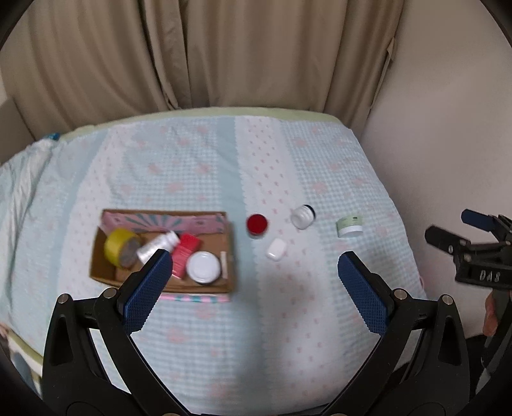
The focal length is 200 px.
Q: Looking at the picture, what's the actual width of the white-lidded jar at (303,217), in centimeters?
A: approximately 6 cm
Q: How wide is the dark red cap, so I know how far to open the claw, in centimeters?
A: approximately 5 cm
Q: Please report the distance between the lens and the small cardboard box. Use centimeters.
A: approximately 33 cm
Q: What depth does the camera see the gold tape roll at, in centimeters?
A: approximately 34 cm
